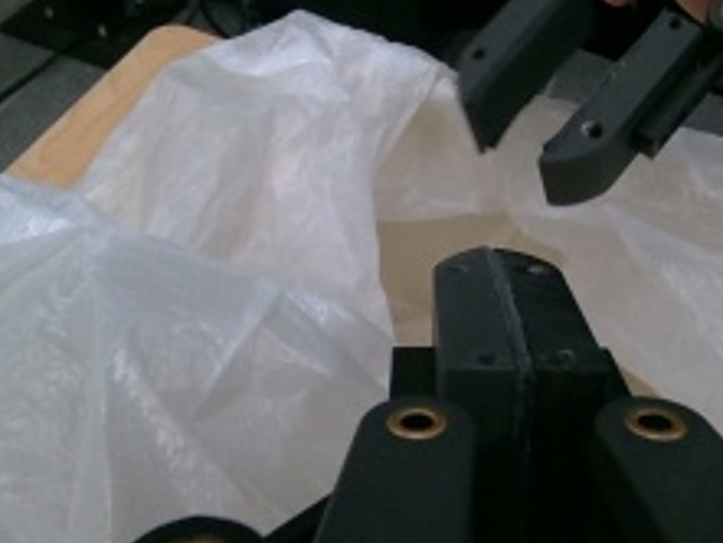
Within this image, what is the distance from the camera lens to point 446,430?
0.073 metres

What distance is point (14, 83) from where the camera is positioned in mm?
1557

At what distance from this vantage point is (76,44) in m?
1.620

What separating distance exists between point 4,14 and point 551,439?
190.6cm

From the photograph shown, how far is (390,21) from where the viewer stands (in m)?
1.473

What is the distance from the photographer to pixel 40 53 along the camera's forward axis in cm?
161.6

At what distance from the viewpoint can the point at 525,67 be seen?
0.495ft

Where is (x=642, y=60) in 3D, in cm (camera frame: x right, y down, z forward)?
(5.8, -4.3, 14.1)

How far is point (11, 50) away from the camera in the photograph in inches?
63.73

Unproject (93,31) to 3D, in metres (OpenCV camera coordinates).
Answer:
(-0.597, -0.541, 1.649)

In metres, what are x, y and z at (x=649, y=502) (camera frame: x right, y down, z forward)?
(0.025, 0.020, 0.060)

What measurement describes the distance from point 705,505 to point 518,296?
4.9cm

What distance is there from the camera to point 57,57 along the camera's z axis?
1.613 m

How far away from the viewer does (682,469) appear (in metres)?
0.064
